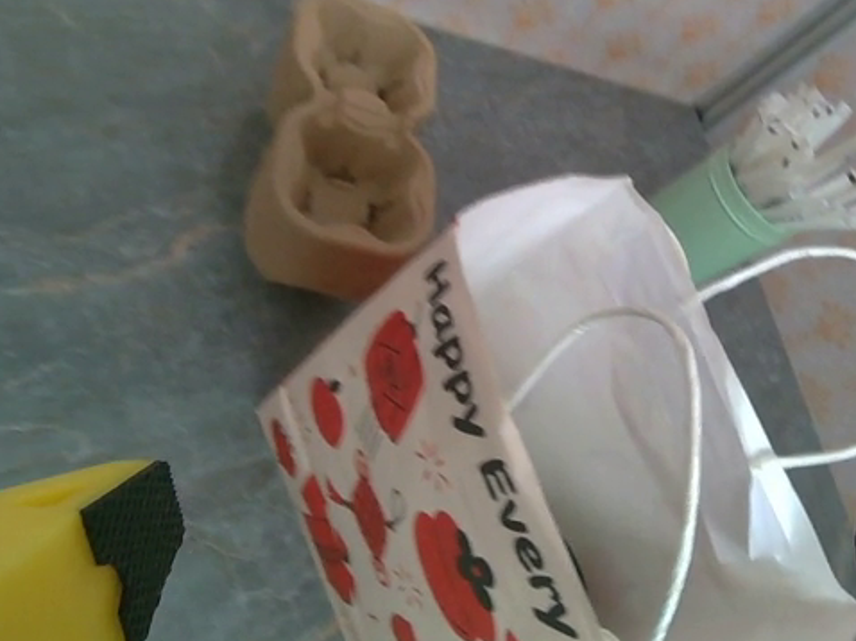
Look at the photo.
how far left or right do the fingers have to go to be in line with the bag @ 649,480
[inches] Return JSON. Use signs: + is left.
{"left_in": -3}

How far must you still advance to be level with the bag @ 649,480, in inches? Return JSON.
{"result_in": 8}

